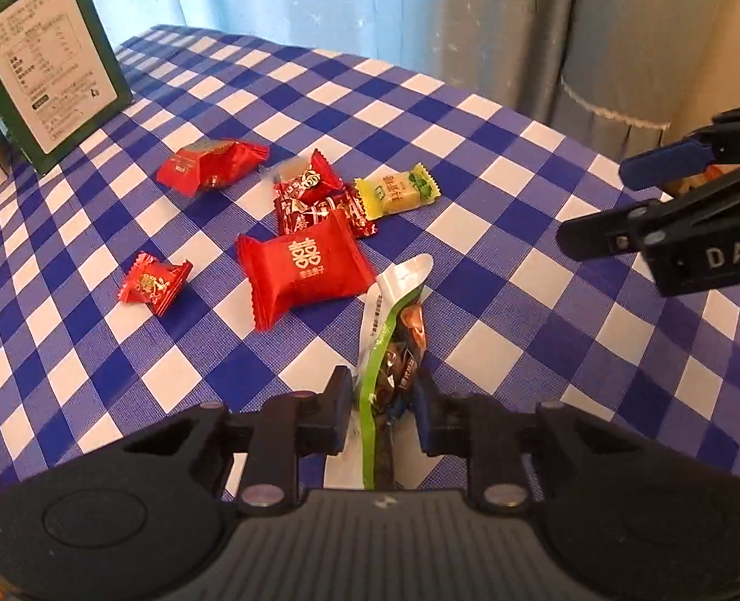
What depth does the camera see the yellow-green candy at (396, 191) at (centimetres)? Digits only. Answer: 22.9
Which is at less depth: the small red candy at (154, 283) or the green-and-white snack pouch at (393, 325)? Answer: green-and-white snack pouch
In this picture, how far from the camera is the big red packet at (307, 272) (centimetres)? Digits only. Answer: 19.0
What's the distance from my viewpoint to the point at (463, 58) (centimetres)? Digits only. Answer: 97.8
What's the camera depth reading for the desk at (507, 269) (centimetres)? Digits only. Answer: 21.1
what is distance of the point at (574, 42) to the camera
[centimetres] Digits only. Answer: 86.9
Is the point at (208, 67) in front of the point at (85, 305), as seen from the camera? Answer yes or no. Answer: no
